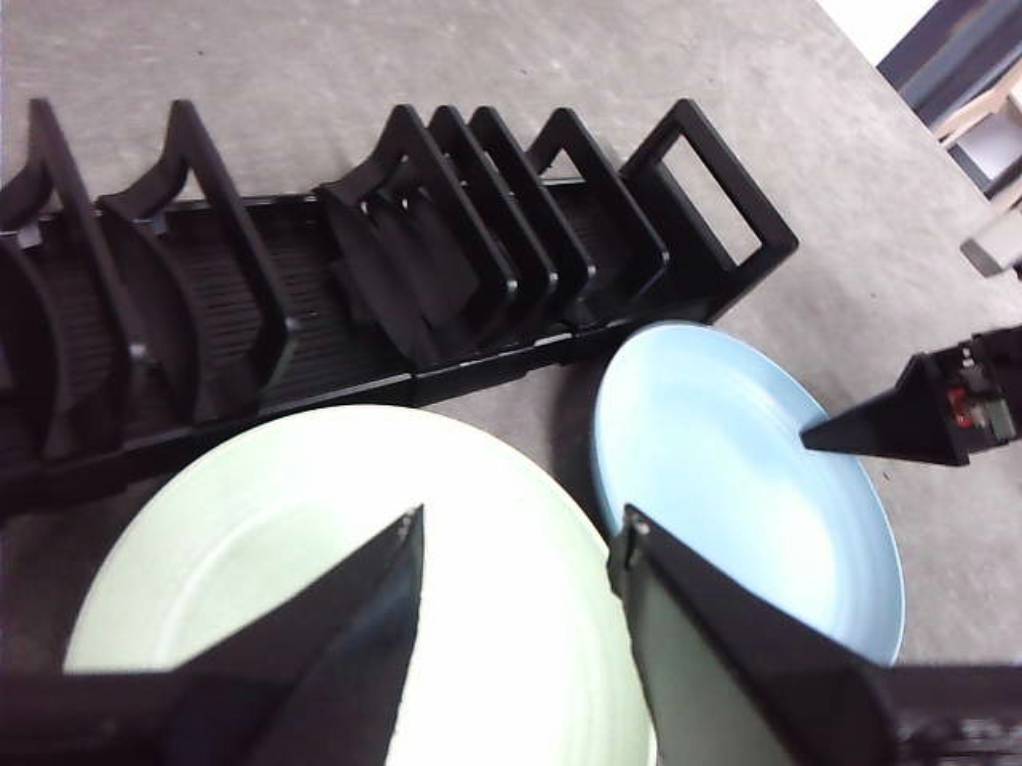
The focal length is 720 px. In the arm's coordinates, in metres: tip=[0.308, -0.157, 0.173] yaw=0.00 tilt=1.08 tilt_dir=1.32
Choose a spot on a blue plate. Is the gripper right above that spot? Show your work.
Blue plate: at (700, 418)
Going straight down, the gripper lands at: (327, 731)
Gap right in the image ≈ 0.184 m
Gap up in the image ≈ 0.182 m
Image right, in the arm's axes = (cos(yaw), sin(yaw)) = (cos(0.00), sin(0.00)) = (1.000, 0.000)
Image up, in the arm's axes = (-sin(yaw), cos(yaw)) = (0.000, 1.000)
Move = gap right × image right + gap up × image up = 0.184 × (1.000, 0.000) + 0.182 × (0.000, 1.000) = (0.184, 0.182) m
New position = tip + move = (0.308, -0.157) + (0.184, 0.182) = (0.492, 0.025) m
Distance to move = √(0.184² + 0.182²) = 0.259 m
Lined up (within 0.02 m)? 0.259 ≥ 0.02, so no
